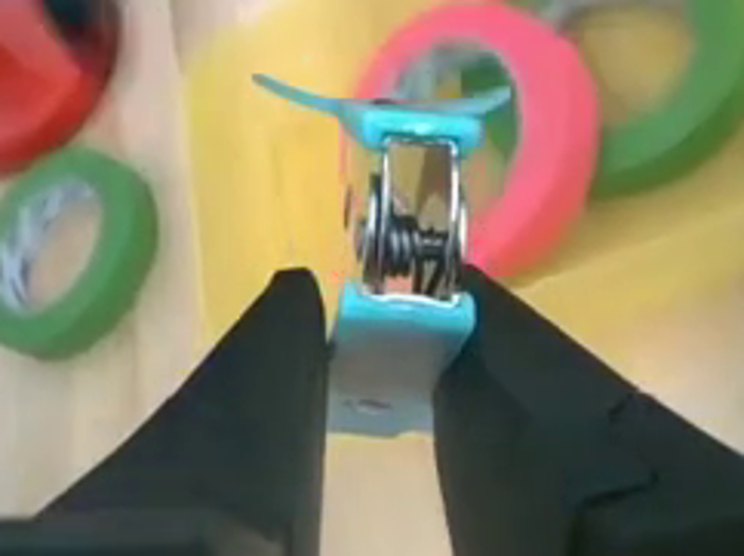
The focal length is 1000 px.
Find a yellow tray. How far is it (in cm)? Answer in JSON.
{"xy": [284, 222], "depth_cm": 49.7}
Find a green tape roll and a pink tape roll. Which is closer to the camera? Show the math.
Green tape roll: at (81, 176), depth: about 57.1 cm
Pink tape roll: at (468, 29), depth: about 42.2 cm
Compare the depths: 42.2 < 57.1
Answer: pink tape roll
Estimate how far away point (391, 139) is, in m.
0.087
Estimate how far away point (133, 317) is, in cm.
53.0
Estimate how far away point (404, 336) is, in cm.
8.8
